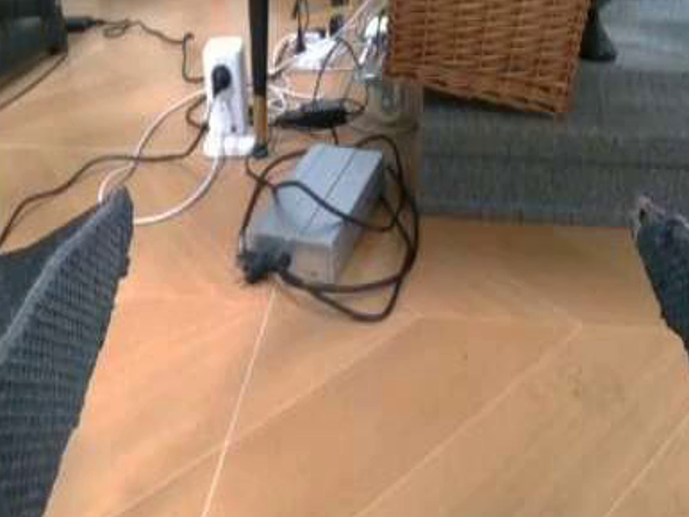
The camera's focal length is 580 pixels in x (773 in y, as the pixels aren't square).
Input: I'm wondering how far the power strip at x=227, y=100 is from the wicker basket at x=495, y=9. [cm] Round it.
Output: 50 cm
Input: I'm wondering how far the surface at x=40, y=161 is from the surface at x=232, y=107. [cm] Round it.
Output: 41 cm
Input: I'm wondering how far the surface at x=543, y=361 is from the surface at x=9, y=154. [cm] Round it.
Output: 105 cm
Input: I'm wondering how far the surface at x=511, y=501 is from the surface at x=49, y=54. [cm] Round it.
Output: 163 cm
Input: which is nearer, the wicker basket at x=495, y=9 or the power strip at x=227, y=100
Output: the wicker basket
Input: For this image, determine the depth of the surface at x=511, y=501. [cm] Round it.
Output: 56 cm
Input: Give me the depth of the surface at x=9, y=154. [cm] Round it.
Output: 114 cm
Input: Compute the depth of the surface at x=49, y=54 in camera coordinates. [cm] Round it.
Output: 165 cm
